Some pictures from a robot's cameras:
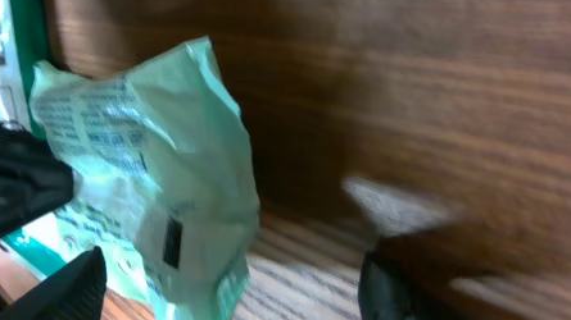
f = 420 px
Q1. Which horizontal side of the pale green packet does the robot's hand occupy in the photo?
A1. right

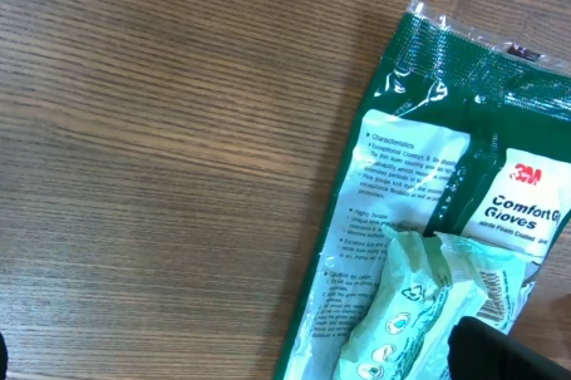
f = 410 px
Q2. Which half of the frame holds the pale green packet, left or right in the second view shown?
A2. right

